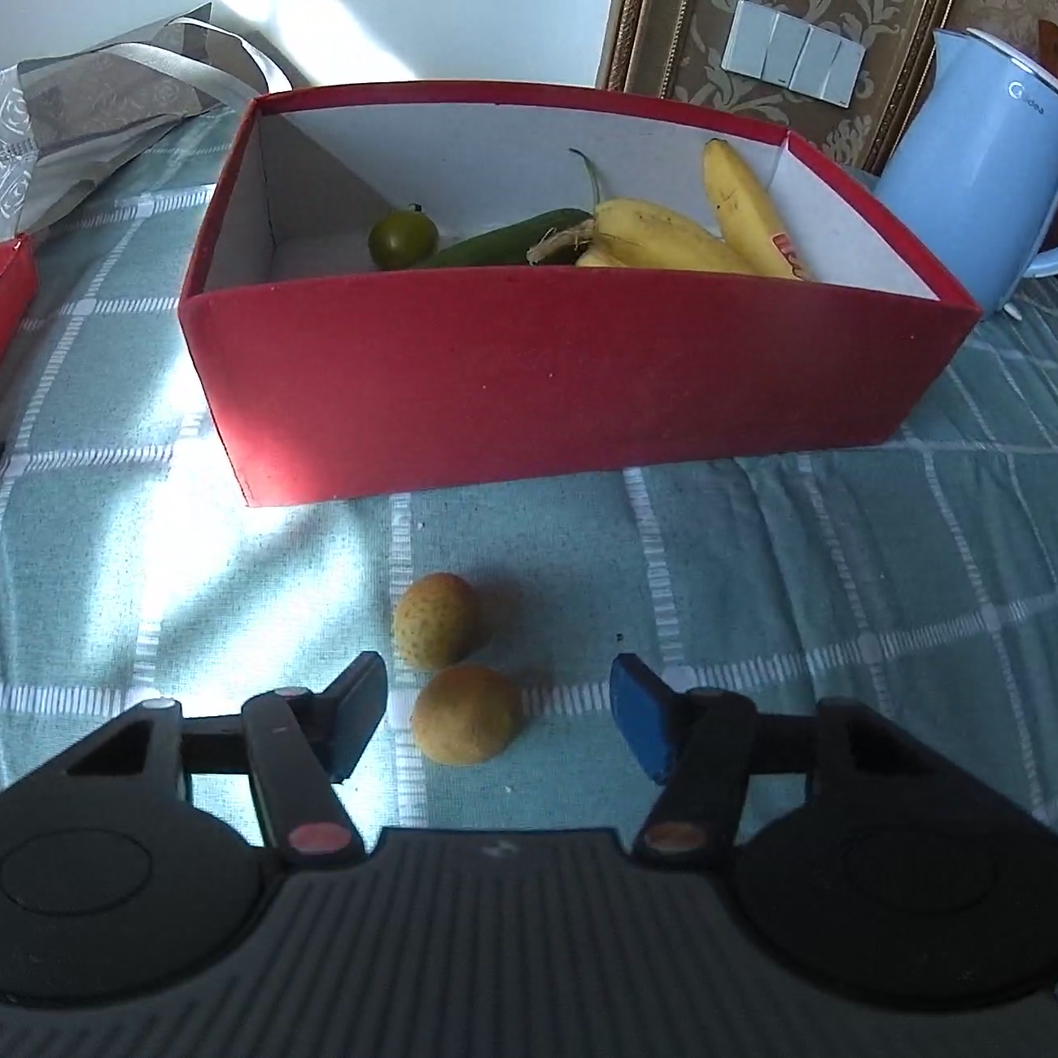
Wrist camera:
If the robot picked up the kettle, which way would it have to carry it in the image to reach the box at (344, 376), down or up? Down.
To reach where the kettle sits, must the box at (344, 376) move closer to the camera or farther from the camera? Farther.
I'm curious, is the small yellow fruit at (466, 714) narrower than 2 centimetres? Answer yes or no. No.
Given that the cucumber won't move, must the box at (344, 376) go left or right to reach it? Right.
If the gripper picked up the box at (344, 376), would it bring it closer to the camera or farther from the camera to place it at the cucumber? Farther.
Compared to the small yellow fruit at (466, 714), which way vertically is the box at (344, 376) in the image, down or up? Up.
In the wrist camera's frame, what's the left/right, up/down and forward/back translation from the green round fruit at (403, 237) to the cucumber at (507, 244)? Right by 5.0 centimetres; down by 0.9 centimetres; back by 0.7 centimetres.
